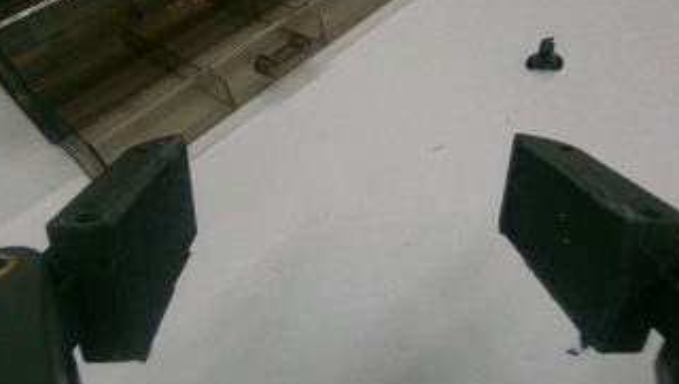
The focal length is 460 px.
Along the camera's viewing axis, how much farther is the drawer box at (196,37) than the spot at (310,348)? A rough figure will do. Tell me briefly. About 0.16 m.
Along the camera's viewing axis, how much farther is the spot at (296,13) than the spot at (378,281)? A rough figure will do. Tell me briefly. About 0.09 m.
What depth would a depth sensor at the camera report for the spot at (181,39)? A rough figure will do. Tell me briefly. Its depth is about 0.31 m.
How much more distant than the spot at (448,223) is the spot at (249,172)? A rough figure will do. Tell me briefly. 0.04 m.
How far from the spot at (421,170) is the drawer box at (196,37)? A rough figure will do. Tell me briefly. Approximately 0.20 m.
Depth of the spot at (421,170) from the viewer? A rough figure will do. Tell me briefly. Estimated at 0.20 m.
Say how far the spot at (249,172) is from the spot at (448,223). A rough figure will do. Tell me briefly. I get 0.09 m.
